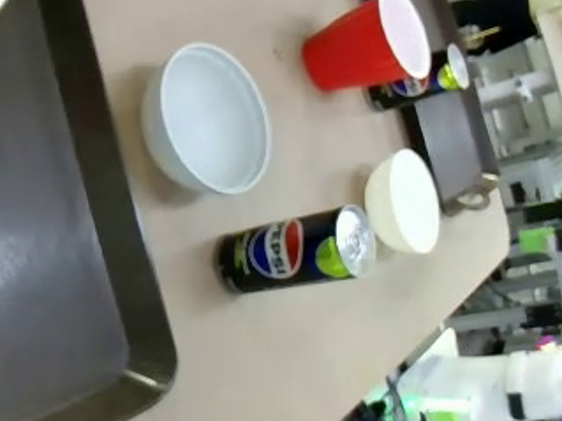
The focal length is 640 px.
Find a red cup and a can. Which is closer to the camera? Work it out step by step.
Red cup: at (376, 46), depth: about 58.5 cm
Can: at (325, 245), depth: about 43.0 cm
Compare the depths: 43.0 < 58.5
Closer: can
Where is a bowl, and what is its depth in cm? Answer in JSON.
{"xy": [207, 127], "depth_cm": 50.5}
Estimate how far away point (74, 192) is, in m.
0.425
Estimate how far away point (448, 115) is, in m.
0.870
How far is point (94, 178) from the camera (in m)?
0.425
